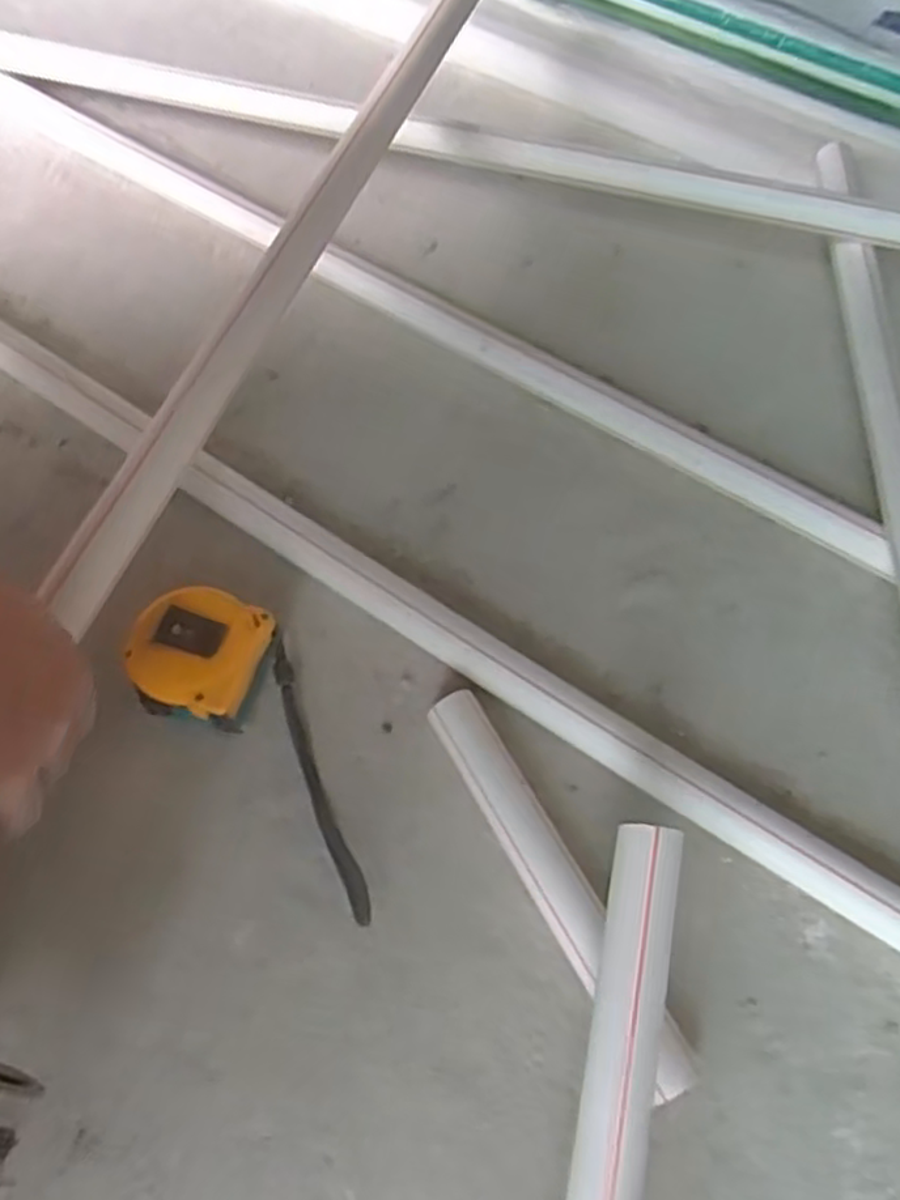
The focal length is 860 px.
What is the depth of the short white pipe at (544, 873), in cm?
39.7
